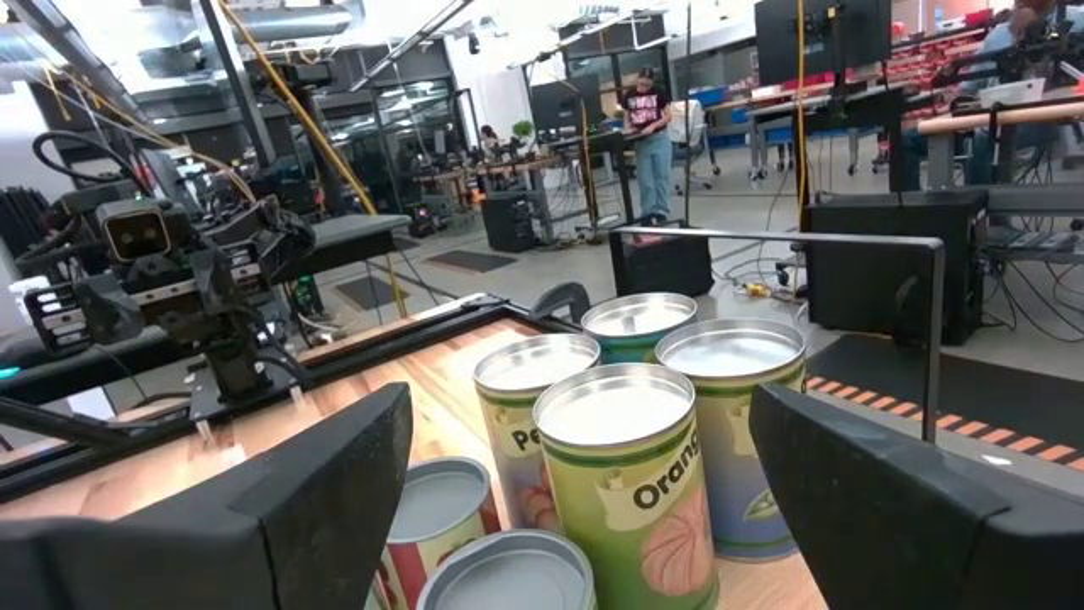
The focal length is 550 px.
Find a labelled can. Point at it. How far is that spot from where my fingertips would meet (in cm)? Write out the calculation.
Where the fingertips would meet: pixel (590, 403), depth ~ 10.9 cm
Labelled can: pixel (615, 415), depth ~ 22.3 cm
Forward = object depth - fingertip depth = 22.3 - 10.9 = 11.4 cm
Right of the fingertips ~ 2.1 cm
Down from the fingertips ~ 2.4 cm
Straight-line distance = sqrt(forward**2 + right**2 + down**2) = sqrt(11.4**2 + 2.1**2 + 2.4**2) = 11.8 cm
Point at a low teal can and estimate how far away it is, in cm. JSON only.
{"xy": [627, 322], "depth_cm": 32.7}
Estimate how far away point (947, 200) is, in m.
2.092
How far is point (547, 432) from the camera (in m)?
0.222
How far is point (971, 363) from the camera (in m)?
2.063
